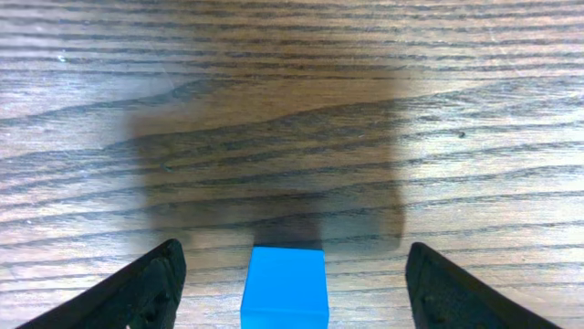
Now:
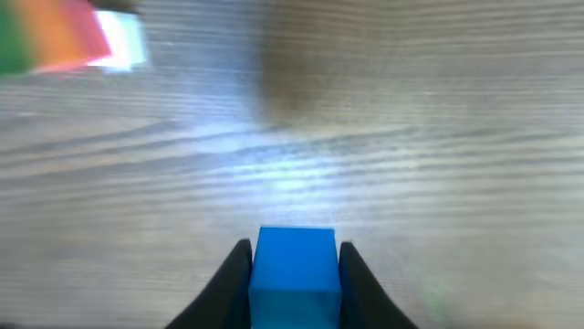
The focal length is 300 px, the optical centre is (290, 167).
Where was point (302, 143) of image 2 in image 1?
[255, 125]
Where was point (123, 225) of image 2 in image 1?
out of view
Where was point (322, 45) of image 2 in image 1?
out of view
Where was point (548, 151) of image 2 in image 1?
out of view
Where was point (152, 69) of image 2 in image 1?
out of view
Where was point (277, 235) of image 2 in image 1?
on the gripper
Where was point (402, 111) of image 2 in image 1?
[493, 43]
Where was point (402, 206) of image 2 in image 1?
[469, 252]
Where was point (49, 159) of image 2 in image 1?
out of view
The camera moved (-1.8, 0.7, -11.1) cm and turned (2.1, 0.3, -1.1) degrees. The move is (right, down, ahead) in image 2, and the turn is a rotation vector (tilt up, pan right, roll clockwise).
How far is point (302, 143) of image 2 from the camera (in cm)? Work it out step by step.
In image 1: (255, 125)
Lens distortion: small
With the camera's turn undone = (255, 125) rotated by (-2.1, -0.3, 1.1) degrees = (254, 135)
Shift in x = 254 - 302 = -48 px
Pixels from centre = 254 - 290 = -36 px
Depth = (focal length × move right - pixels from centre × move ahead) / shift = (300 × (-1.8) - (-36) × (-11.1)) / (-48) = (-540 - 399.6) / (-48) = -939.6 / (-48) = 19.6 cm
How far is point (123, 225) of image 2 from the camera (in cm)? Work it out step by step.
In image 1: out of view, so can't triangulate
Estimated depth ≈ 22.8 cm
